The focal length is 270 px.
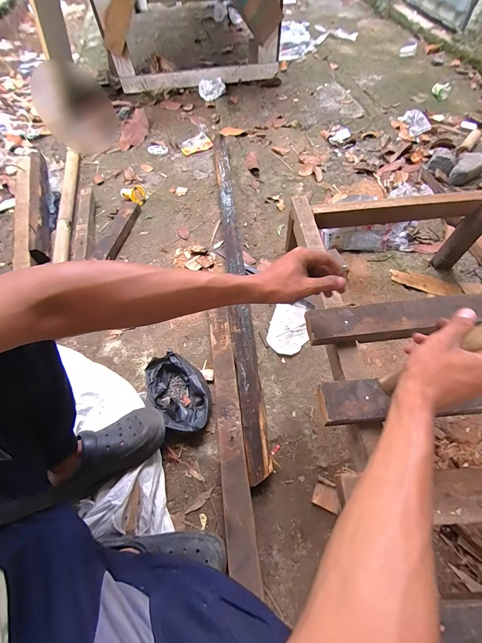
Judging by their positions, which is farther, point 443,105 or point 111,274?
point 443,105

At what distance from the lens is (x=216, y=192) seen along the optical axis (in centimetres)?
117.9

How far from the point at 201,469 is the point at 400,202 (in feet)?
2.808

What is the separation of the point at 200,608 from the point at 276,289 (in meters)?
0.344

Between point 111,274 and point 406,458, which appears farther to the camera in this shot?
point 111,274

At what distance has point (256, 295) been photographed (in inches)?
14.66

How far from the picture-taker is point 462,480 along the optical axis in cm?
34.9

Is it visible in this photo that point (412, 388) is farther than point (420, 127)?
No

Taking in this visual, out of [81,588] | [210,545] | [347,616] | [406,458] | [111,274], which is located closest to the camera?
[347,616]

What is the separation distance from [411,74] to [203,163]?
1.624 meters

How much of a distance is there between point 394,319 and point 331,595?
0.409 m

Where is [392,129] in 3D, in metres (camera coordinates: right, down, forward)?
(0.782, -0.989, 1.414)

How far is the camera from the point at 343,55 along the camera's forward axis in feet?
6.535

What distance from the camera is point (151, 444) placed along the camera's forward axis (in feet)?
1.904

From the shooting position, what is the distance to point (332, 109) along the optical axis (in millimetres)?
1586

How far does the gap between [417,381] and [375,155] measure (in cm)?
138.9

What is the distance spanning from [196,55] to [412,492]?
2824mm

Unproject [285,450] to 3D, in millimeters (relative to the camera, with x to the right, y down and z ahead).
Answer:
(108, 315, 671)

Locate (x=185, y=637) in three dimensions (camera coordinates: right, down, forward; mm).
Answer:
(-49, 278, 241)

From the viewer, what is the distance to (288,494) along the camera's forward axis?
2.051 feet

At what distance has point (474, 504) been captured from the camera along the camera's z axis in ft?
1.095

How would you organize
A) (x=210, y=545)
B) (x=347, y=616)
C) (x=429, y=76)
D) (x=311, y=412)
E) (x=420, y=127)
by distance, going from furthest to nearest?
1. (x=429, y=76)
2. (x=420, y=127)
3. (x=311, y=412)
4. (x=210, y=545)
5. (x=347, y=616)

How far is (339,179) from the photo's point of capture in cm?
122.9
